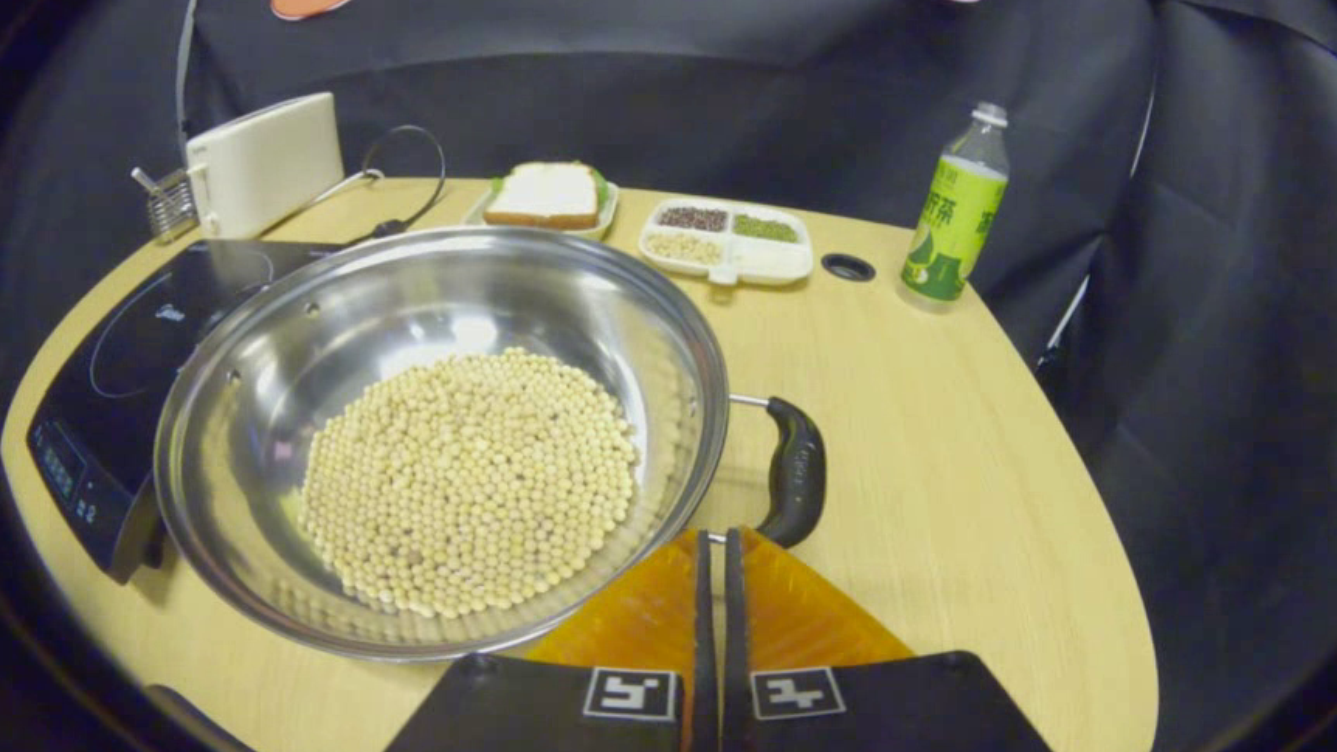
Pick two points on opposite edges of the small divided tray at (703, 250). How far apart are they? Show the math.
Physical size ≈ 16.2 cm
Opposite edges: (639, 234), (811, 251)
Apparent size = √((811 - 639)² + (251 - 234)²) = 173 px
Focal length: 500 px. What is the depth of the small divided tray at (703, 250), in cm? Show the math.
Depth = focal length × physical size / apparent size = 500 × 16.2 / 173 = 46.8 cm
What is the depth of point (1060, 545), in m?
0.209
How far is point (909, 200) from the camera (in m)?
0.698
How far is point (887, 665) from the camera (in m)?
0.065
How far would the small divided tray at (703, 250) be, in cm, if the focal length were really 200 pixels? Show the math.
Depth = focal length × physical size / apparent size = 200 × 16.2 / 173 = 18.7 cm
